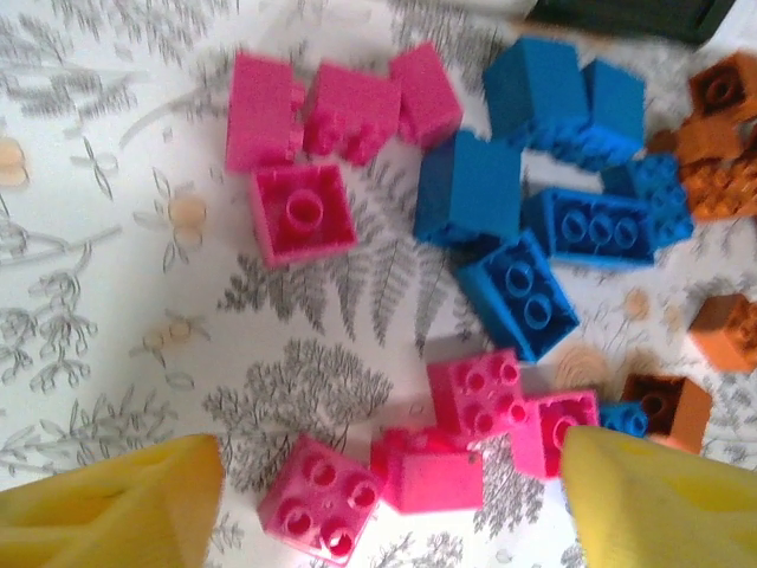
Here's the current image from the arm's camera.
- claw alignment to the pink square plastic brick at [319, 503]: 1 inch left, 2 inches down
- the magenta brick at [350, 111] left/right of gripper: left
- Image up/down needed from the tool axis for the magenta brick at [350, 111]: up
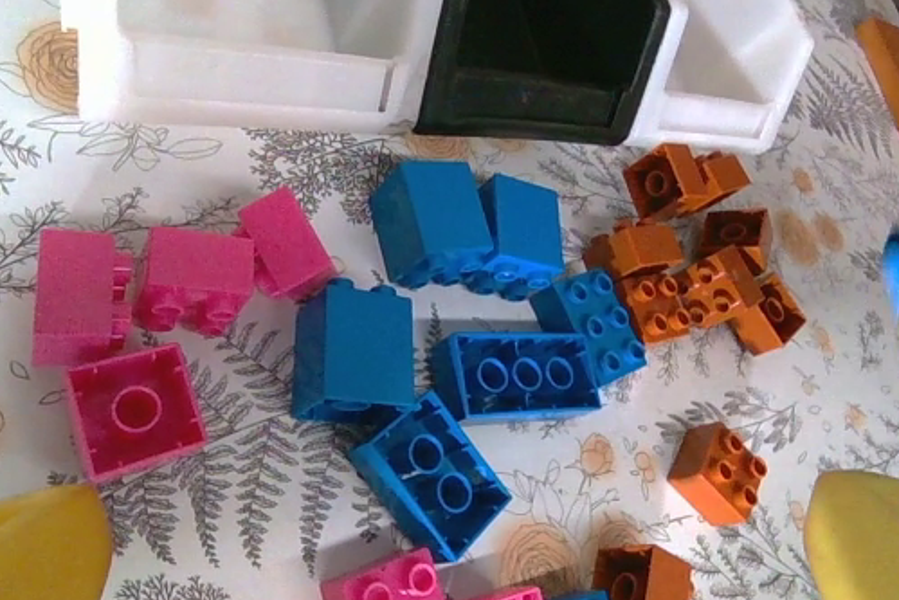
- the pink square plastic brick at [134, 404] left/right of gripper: left
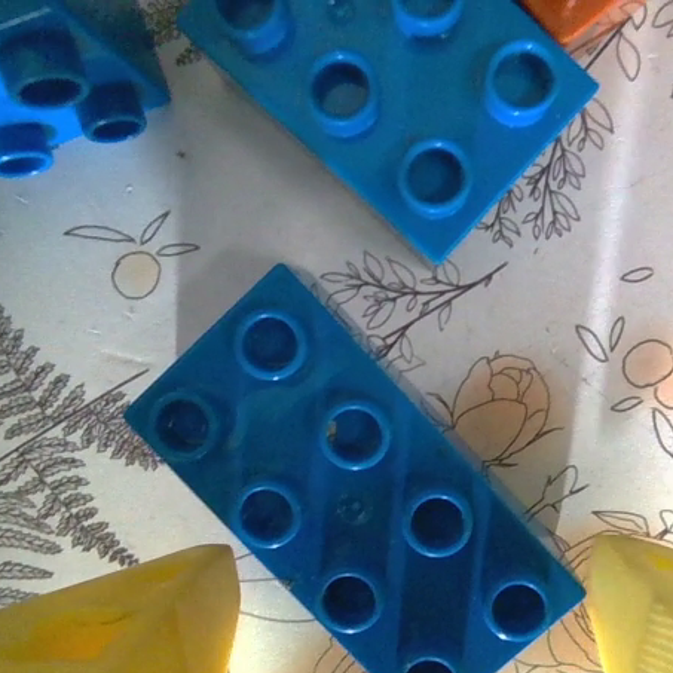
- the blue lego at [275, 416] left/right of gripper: left
